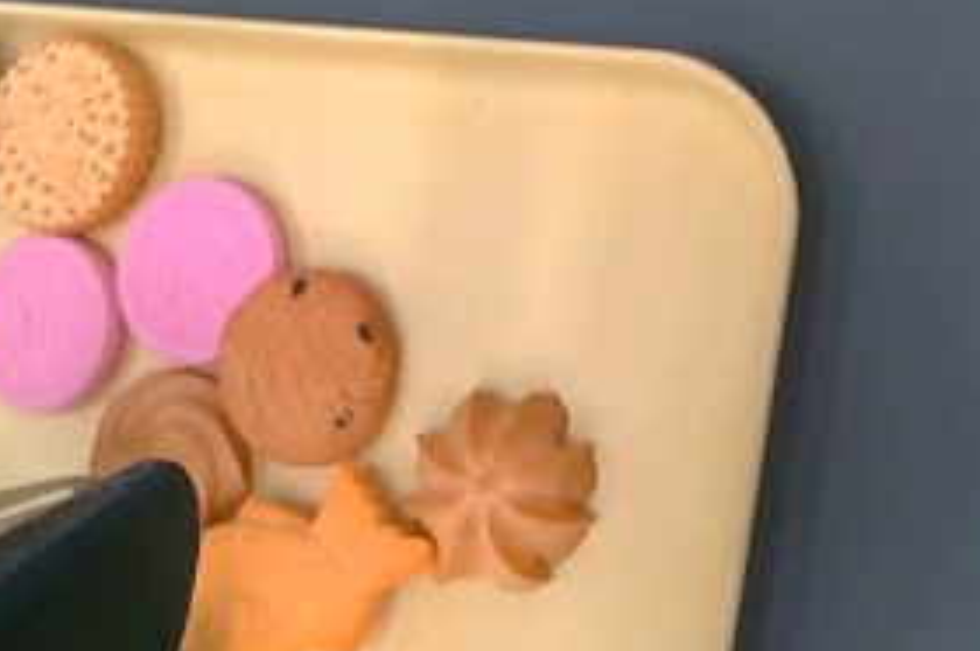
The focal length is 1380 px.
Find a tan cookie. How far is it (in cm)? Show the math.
Location: (68, 145)
Edges: (71, 40), (71, 232)
Span in the image = 232 - 40 = 192 px
True span ≈ 4.7 cm
Distance = focal length × true span / span in the image = 1380 × 4.7 / 192 = 33.8 cm
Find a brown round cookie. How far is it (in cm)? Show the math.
Location: (309, 348)
Edges: (308, 271), (308, 463)
Span in the image = 463 - 271 = 192 px
True span ≈ 4.3 cm
Distance = focal length × true span / span in the image = 1380 × 4.3 / 192 = 30.9 cm
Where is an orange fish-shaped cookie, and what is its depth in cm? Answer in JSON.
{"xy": [288, 582], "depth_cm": 29.8}
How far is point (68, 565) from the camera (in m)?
0.115
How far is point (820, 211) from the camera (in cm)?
28.0
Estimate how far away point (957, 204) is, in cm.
27.1
